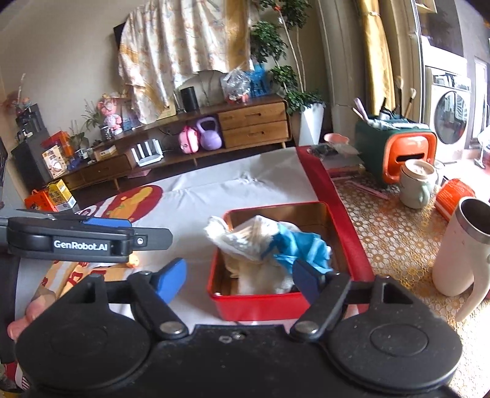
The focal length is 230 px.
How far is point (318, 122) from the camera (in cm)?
161.7
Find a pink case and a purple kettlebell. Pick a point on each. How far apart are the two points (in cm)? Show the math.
Pink case: at (187, 137), depth ~ 165.2 cm
Purple kettlebell: at (211, 141), depth ~ 166.3 cm
Gap across the image ~ 18.8 cm
Depth gap = 166.3 - 165.2 = 1.1 cm
Distance = sqrt(gap across the image**2 + depth gap**2) = sqrt(18.8**2 + 1.1**2) = 18.8 cm
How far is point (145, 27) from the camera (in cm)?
126.7
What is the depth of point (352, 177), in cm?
50.8
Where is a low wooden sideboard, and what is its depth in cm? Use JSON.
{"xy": [259, 122], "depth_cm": 157.8}
